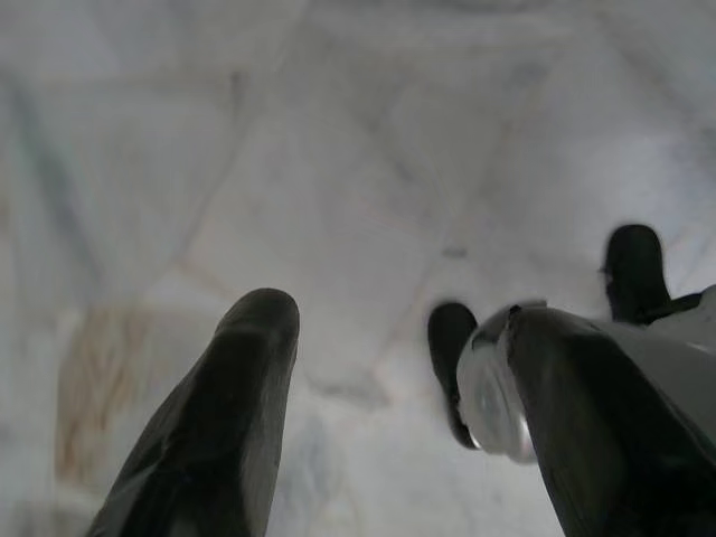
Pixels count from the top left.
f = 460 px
Tell me whether the spot at (324,220) is closer to the camera than the spot at (69,63). Write 1 for yes and 0 for no.
=> 1
What depth does the camera see the marble floor at pixel (335,169) at? [cm] Reply in plain English.
=> Somewhere near 62.9 cm.
Under 27 cm from the camera, the spot at (320,91)? Write 1 for yes and 0 for no.
=> 0
how far away is the spot at (376,149) from the camera in this shot
[cm] Reply in plain English.
=> Around 62.3 cm.
camera to the spot at (444,97) distance pls
[cm] Reply in plain English.
=> 61.3 cm or so.
